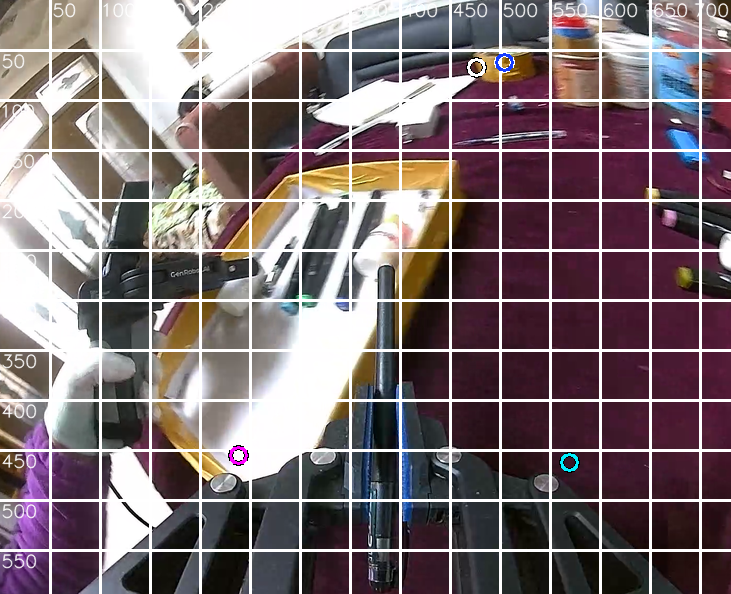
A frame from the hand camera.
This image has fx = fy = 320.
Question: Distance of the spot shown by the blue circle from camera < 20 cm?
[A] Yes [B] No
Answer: B

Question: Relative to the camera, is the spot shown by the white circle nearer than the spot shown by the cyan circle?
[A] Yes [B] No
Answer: B

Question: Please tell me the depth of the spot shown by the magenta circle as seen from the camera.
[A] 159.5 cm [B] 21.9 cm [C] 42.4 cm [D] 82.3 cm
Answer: B

